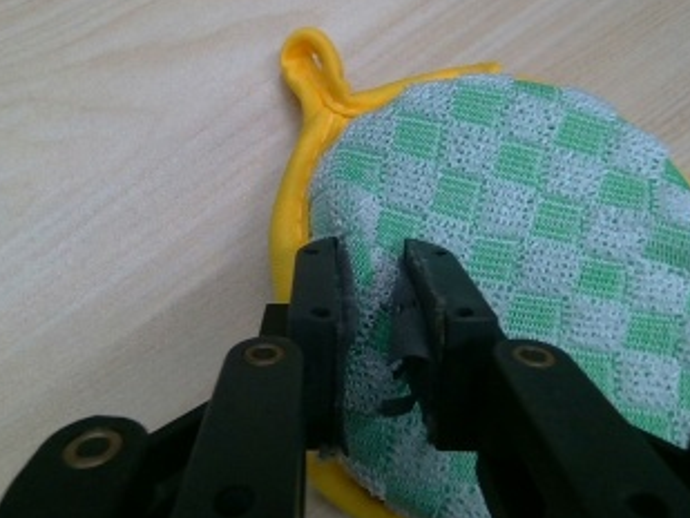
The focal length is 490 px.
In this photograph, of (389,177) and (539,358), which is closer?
(539,358)

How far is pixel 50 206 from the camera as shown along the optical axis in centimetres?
12.3

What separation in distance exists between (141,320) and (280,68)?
0.081 metres

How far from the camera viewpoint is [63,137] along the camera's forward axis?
0.128 metres

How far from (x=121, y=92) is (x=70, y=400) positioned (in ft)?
0.271

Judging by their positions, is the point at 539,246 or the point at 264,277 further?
the point at 264,277

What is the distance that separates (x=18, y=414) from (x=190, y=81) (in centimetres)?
9.7

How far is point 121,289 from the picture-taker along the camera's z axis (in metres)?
0.122

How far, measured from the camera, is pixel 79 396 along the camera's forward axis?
115 mm

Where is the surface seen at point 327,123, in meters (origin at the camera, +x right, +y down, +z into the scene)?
(-0.005, -0.037, 0.131)

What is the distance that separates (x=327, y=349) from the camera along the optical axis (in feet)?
0.238

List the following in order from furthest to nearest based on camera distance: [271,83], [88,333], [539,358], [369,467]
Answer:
[271,83], [88,333], [369,467], [539,358]

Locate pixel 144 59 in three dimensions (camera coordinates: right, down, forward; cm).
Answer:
(-5.7, -5.7, 13.5)

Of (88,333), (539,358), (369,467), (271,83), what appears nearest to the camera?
(539,358)

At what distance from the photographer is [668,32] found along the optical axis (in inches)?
6.50

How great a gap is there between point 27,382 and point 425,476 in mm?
95

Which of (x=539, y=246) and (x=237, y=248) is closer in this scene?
(x=539, y=246)

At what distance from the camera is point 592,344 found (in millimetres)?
97

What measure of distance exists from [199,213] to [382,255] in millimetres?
58

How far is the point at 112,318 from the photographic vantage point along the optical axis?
0.120 meters

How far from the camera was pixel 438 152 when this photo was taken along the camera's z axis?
3.97 inches

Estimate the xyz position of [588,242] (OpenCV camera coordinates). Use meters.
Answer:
(0.053, -0.004, 0.106)

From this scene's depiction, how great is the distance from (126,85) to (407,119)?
83 millimetres
